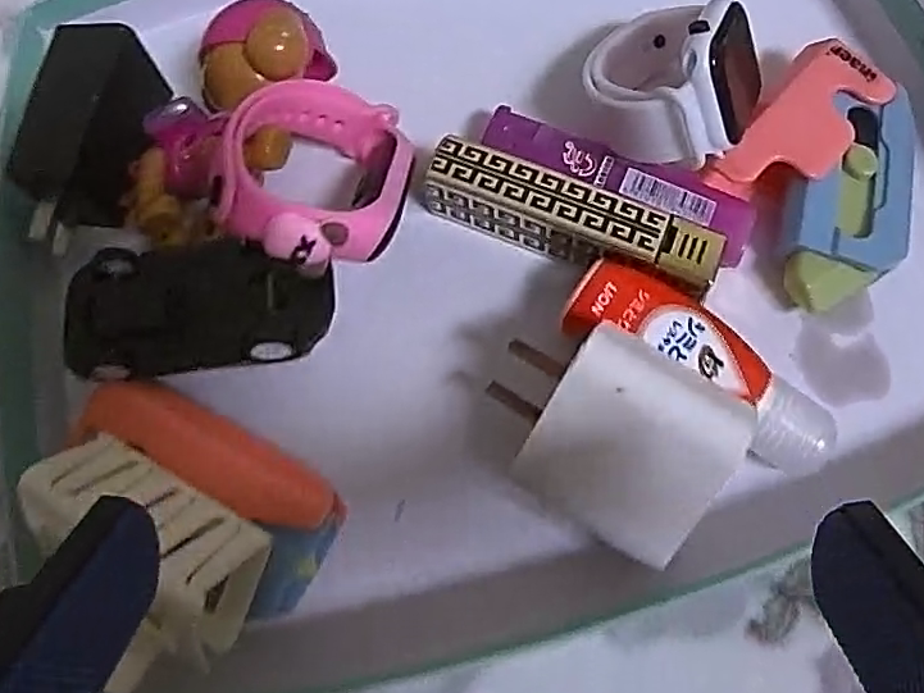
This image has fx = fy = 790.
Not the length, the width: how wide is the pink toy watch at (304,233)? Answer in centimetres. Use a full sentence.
The span of the pink toy watch at (304,233) from edge to edge is 4.8 centimeters.
